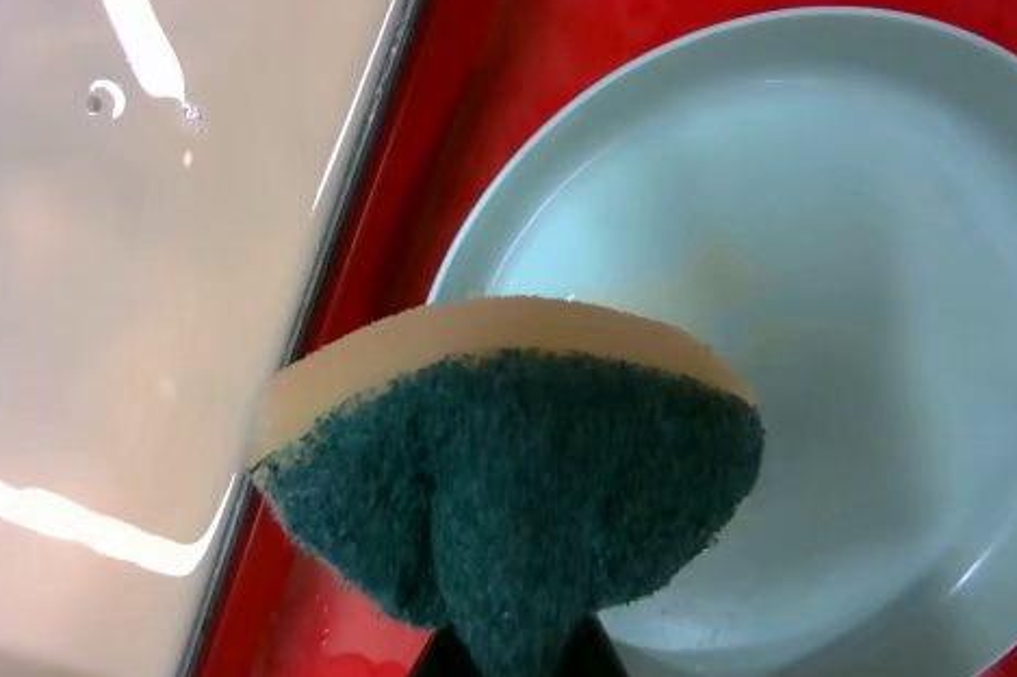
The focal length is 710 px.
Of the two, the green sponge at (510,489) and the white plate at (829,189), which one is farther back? The white plate, by depth.
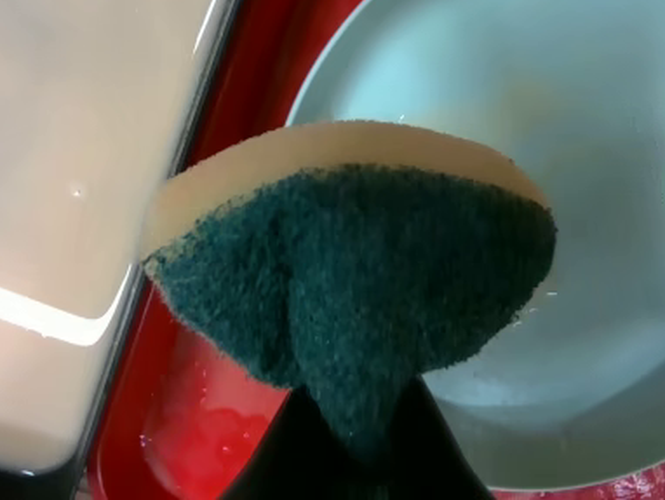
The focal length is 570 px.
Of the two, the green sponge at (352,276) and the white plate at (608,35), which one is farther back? The white plate, by depth.
